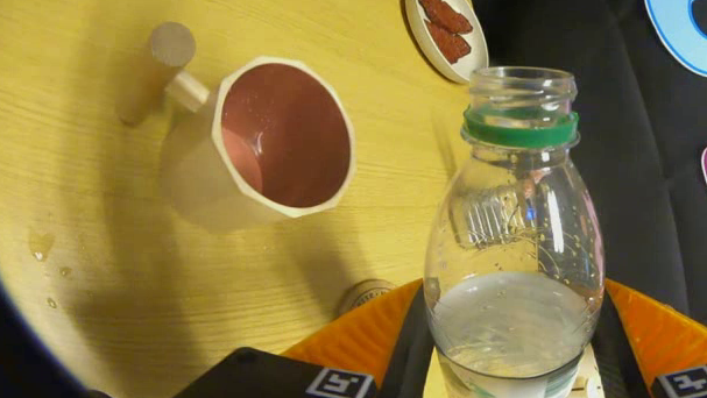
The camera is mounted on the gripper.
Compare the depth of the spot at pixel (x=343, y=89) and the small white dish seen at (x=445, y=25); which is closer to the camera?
spot at pixel (x=343, y=89)
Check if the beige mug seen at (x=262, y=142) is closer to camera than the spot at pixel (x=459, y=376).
nope
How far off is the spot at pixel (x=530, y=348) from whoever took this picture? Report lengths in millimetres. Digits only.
102
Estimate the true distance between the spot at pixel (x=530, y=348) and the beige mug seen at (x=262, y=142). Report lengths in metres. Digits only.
0.208
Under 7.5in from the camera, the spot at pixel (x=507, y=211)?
yep
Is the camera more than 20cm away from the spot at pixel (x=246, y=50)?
yep
